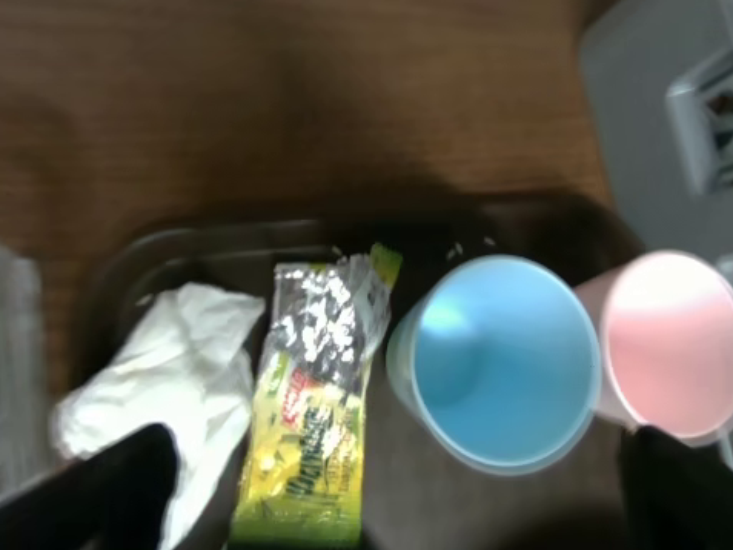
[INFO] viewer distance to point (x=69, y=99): 0.249m
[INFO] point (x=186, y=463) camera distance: 0.216m
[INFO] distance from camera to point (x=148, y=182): 0.250m
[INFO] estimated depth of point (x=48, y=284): 0.231m
